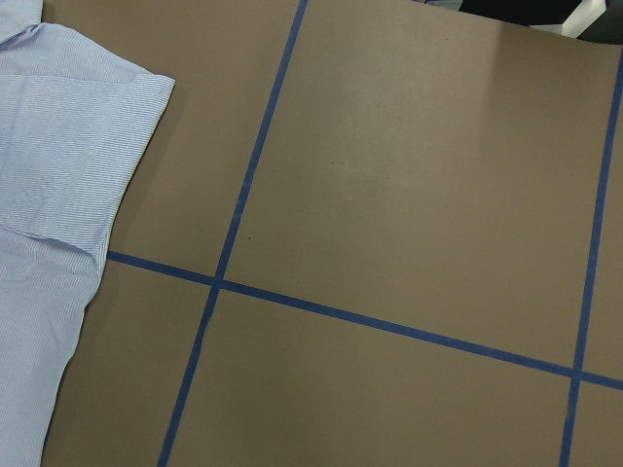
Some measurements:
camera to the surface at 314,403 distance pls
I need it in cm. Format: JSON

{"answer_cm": 47.2}

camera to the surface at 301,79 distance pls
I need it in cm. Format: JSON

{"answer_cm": 54.4}

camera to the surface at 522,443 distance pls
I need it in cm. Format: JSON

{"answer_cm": 46.7}

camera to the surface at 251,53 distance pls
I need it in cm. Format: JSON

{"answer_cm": 55.0}

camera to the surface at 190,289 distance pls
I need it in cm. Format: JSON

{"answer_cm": 49.4}

